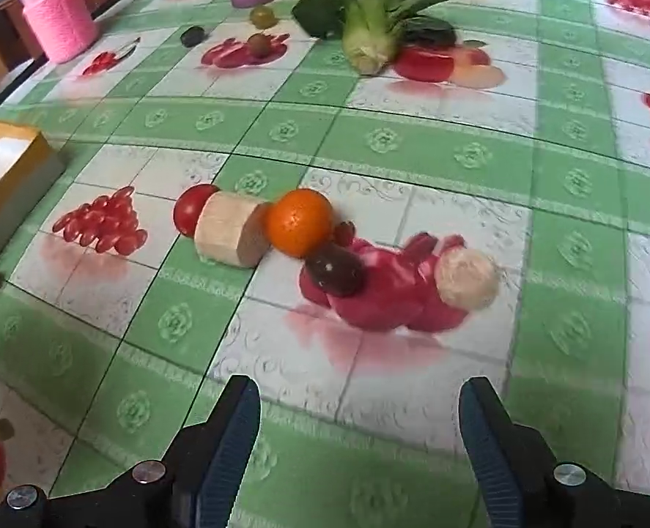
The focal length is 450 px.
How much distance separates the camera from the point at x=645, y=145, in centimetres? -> Roughly 24.2 centimetres.
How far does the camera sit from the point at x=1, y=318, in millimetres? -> Roughly 253 millimetres.
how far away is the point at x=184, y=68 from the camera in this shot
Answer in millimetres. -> Roughly 384 millimetres.
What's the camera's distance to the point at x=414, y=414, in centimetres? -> Roughly 18.1 centimetres.
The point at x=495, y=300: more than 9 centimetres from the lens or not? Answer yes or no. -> Yes.
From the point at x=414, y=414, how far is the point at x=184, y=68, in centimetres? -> Roughly 36.4 centimetres.
